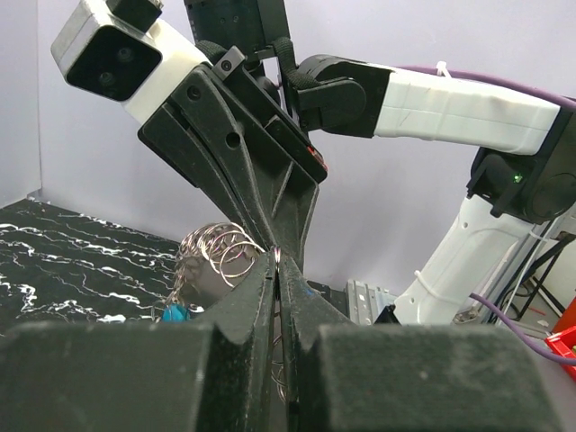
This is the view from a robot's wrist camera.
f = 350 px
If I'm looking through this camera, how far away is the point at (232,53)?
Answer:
19.6 cm.
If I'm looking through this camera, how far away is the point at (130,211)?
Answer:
78.5 cm.
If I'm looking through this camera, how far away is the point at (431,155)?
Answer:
66.6 cm.
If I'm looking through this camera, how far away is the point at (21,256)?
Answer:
60.7 cm.
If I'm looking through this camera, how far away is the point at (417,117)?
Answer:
30.6 cm.
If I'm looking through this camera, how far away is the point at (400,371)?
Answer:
3.1 cm.
